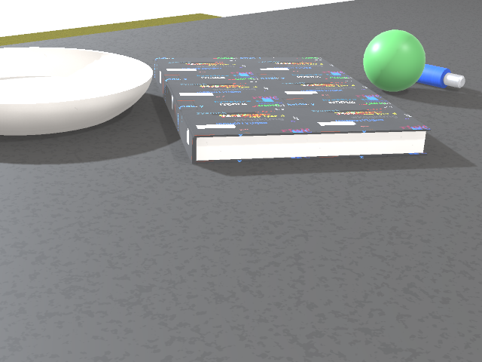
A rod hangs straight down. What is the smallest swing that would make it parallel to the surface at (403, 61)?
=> ~11 degrees
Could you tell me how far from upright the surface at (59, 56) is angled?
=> ~24 degrees
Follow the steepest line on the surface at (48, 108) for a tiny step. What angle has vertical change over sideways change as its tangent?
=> ~75 degrees
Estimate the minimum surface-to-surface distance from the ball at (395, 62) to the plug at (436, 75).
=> ~14 millimeters
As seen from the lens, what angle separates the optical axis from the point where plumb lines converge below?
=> ~69 degrees
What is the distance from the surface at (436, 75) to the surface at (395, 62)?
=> ~53 millimeters
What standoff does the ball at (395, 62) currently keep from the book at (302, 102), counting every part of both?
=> ~17 millimeters
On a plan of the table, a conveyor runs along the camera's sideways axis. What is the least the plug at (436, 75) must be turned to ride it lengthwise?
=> ~46 degrees
